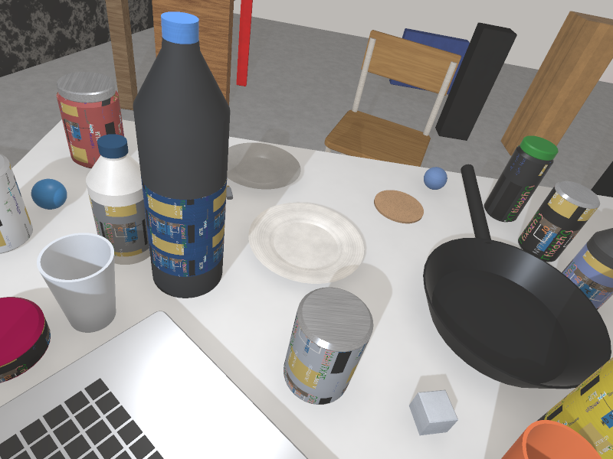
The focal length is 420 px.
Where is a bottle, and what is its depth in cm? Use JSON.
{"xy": [119, 200], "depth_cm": 47.0}
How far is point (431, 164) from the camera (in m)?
2.81
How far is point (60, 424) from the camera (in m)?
0.38
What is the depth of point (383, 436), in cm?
42.7
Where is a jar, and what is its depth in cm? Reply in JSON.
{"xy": [88, 113], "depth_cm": 60.5}
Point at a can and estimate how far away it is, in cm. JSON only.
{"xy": [326, 344], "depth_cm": 37.0}
